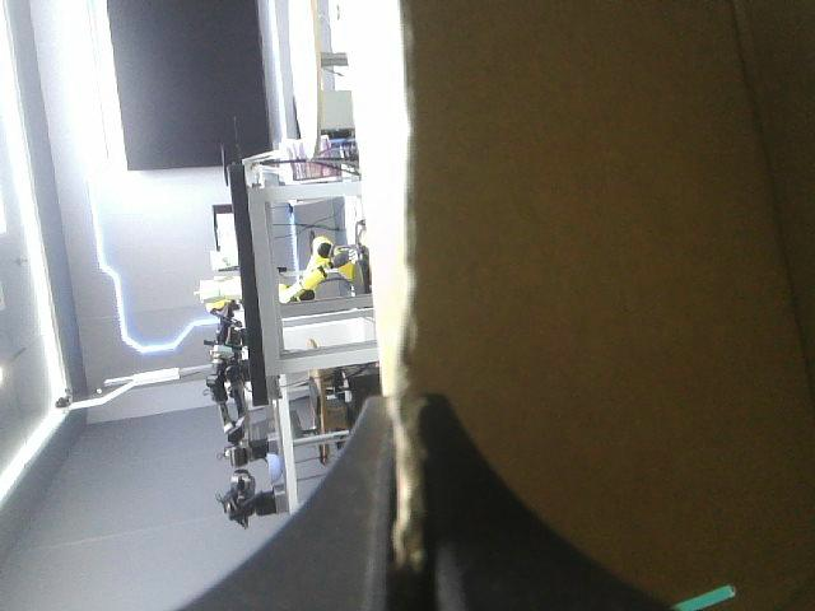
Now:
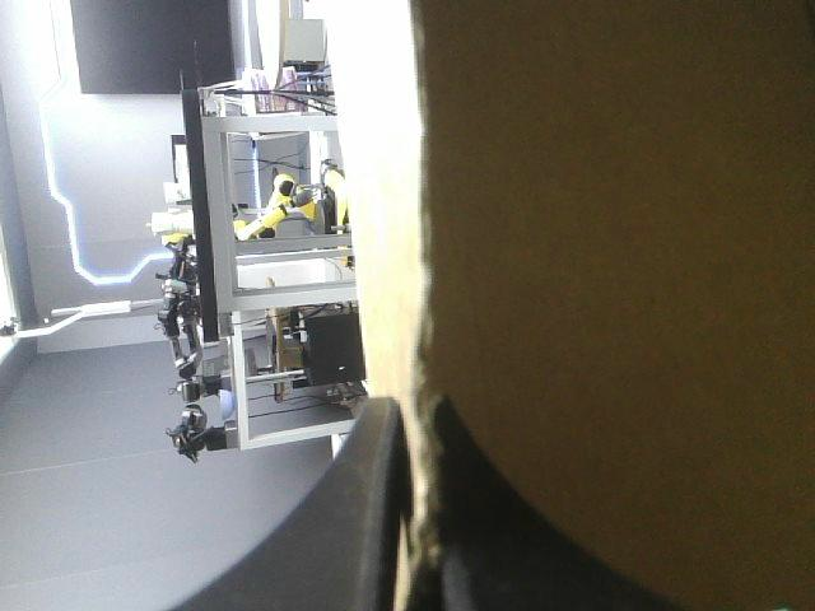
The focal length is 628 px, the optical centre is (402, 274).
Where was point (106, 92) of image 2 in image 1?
[151, 168]
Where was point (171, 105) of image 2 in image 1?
[212, 177]
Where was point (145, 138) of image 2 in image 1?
[188, 209]
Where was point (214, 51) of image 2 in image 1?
[252, 125]
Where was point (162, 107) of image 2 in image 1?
[203, 179]
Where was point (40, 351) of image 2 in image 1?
[90, 422]
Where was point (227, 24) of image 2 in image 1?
[263, 98]
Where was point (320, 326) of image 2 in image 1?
[363, 384]
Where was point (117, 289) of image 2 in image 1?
[165, 357]
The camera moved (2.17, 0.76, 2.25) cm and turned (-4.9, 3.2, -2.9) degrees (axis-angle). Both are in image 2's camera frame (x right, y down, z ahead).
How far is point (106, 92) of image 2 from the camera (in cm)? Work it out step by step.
Same point in image 1: (151, 168)
Lens distortion: small
Without the rotation = (151, 168) rotated by (4.9, -3.2, 2.9) degrees = (111, 94)
Parallax in x = 111 - 106 = 5 px, too small to triangulate
Depth by eye ≈ 487.5 cm
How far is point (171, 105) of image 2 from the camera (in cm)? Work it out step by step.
Same point in image 1: (212, 177)
Lens distortion: small
Without the rotation = (212, 177) rotated by (4.9, -3.2, 2.9) degrees = (176, 108)
Parallax in x = 176 - 171 = 5 px, too small to triangulate
Depth by eye ≈ 503.1 cm
